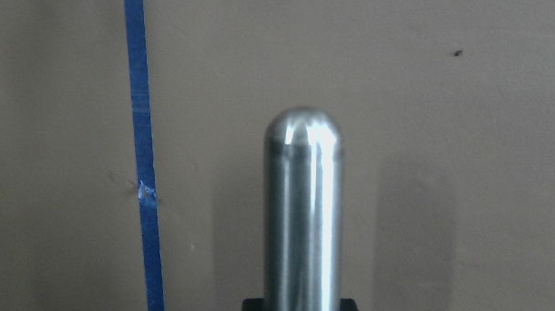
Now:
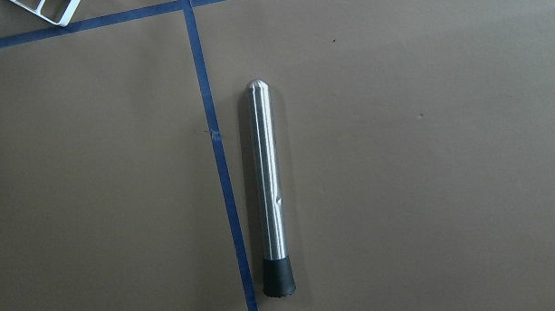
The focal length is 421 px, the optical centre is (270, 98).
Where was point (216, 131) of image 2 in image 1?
[150, 188]
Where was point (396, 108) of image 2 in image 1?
out of view
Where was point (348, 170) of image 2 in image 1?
out of view
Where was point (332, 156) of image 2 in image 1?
out of view
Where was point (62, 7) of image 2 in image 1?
out of view
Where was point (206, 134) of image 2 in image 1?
[132, 189]
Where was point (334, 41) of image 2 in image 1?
[457, 53]
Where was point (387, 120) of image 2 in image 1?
[545, 282]
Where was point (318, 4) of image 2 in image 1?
out of view
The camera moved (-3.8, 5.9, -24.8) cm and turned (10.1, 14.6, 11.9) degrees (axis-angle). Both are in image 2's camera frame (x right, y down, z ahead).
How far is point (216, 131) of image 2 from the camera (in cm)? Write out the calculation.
Same point in image 1: (150, 188)
Lens distortion: small
With the camera's turn undone = (150, 188) rotated by (-10.1, -14.6, -11.9) degrees = (45, 325)
Disparity in y = 325 - 131 = 194 px
Pixels from centre = 325 - 98 = 227 px
Depth = (focal length × move down - pixels from centre × move ahead) / disparity = (421 × 5.9 - 227 × (-24.8)) / 194 = (2483.9 - (-5629.6)) / 194 = 8113.5 / 194 = 41.8 cm
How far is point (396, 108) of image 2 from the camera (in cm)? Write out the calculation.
Same point in image 1: out of view, so can't triangulate
Depth by eye ≈ 42.1 cm
